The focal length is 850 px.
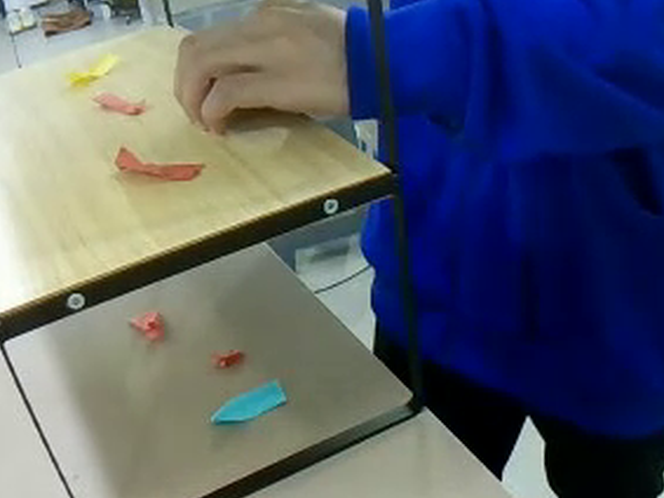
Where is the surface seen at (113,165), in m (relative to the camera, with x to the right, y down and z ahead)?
(-0.125, -0.048, 0.474)

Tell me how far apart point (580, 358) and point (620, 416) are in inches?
2.42

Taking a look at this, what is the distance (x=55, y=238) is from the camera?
0.408m

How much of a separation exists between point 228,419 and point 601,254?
263 mm

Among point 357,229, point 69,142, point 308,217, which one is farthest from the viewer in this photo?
point 357,229

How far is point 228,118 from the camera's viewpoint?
49.7 cm

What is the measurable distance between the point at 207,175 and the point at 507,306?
26.4cm

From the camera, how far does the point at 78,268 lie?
1.241 feet

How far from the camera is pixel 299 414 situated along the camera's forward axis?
0.516 m

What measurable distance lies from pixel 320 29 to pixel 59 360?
0.313m

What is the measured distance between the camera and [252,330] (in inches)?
23.68

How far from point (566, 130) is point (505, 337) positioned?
0.233 m

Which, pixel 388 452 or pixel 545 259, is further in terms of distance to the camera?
pixel 545 259

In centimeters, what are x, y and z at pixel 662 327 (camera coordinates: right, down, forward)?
(22.6, 5.3, 54.7)

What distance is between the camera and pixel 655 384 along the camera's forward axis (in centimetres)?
56.9

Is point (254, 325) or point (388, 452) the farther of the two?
point (254, 325)

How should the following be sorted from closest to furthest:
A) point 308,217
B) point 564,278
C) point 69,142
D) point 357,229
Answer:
1. point 308,217
2. point 69,142
3. point 564,278
4. point 357,229

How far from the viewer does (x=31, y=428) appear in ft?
1.759

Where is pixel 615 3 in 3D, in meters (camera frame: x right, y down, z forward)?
(0.140, -0.124, 0.396)

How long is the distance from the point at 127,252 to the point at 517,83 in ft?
0.695

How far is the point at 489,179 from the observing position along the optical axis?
0.587m

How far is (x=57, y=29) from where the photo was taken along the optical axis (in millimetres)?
5031

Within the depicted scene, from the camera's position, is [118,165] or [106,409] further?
[106,409]
